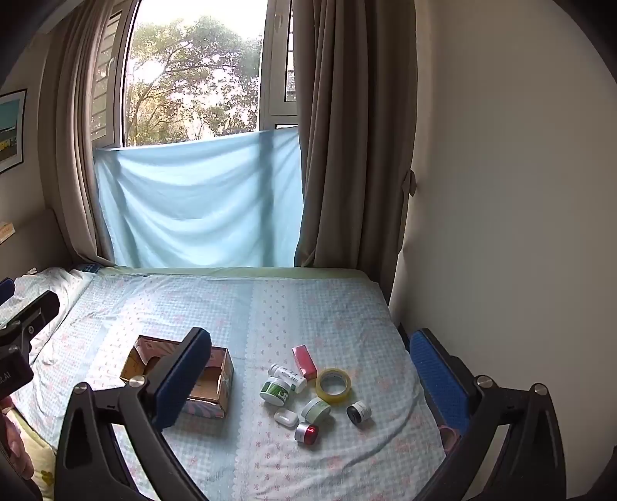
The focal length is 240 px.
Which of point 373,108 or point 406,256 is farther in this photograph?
point 406,256

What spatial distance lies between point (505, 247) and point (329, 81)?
788 mm

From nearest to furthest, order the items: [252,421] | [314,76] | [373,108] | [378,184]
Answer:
[252,421] < [314,76] < [373,108] < [378,184]

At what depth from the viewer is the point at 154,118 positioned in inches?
34.55

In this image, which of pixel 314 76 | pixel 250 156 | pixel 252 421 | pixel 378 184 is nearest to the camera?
pixel 252 421

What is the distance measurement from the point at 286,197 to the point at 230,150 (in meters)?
0.366

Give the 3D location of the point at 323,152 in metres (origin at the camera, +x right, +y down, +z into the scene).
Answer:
(0.056, -0.423, 0.821)

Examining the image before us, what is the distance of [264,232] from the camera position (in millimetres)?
1228

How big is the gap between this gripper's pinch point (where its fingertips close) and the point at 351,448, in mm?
508

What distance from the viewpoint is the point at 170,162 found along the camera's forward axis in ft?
3.233

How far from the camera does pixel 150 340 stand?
1.877 feet

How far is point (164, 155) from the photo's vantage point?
962 mm

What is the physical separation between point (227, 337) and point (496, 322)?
2.676 feet

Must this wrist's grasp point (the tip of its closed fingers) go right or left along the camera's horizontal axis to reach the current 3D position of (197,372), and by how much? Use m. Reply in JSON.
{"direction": "left", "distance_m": 0.051}

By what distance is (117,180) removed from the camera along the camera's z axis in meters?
0.969

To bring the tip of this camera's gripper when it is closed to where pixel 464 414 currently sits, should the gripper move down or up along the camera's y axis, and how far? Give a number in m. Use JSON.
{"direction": "down", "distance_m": 0.018}

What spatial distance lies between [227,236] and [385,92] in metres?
1.041

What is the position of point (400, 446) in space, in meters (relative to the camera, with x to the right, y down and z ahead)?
(0.225, 0.447, 0.419)

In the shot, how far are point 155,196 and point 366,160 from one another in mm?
1089

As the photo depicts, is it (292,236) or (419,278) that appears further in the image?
(292,236)

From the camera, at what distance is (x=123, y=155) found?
908 mm

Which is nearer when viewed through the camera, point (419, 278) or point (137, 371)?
point (137, 371)

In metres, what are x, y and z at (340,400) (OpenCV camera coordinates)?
(0.085, 0.358, 0.544)

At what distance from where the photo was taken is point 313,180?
88.5 centimetres

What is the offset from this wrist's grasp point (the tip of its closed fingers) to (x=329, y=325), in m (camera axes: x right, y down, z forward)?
(0.070, 0.176, 0.666)

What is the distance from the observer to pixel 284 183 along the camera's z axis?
110.2cm

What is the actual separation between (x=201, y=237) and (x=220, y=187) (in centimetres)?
31.0
